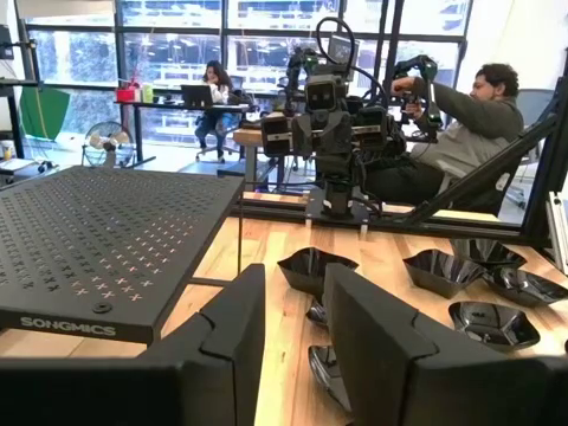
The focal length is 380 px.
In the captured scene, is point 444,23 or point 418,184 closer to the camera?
point 418,184

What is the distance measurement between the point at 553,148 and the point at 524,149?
0.04 meters

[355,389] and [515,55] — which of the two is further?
[515,55]

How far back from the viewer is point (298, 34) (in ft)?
12.78

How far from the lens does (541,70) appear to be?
3.49 metres

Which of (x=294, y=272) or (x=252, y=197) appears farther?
(x=252, y=197)

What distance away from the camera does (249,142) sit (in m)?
2.05

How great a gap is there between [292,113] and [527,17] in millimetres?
3832

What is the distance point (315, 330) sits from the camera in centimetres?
44.4

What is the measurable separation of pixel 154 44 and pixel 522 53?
3.54m

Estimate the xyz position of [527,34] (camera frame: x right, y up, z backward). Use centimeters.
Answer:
(213.5, 156.7, -347.9)

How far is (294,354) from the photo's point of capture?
401 millimetres

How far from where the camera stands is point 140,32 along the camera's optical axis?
394.8cm

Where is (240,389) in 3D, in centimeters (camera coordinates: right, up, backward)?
(-0.7, -2.9, -6.3)

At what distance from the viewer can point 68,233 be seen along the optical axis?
282 mm

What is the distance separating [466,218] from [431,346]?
2.732 ft

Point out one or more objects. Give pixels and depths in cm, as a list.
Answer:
- table (426,275): 54.6 cm

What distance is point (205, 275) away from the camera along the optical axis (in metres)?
0.55
